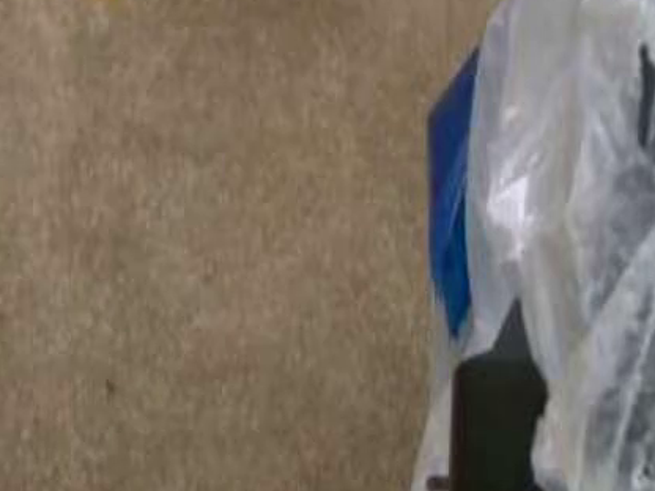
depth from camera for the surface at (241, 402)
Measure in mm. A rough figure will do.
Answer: 434 millimetres
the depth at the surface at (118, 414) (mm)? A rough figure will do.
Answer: 426 millimetres
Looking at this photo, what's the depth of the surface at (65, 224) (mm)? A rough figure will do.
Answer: 476 millimetres
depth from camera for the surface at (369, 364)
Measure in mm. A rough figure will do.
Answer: 449 millimetres
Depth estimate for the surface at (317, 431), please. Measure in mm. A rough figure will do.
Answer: 429 millimetres
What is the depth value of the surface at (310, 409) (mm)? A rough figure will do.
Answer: 435 millimetres
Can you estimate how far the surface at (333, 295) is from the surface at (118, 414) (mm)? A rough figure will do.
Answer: 127 millimetres
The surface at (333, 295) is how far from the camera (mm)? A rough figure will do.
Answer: 468 millimetres
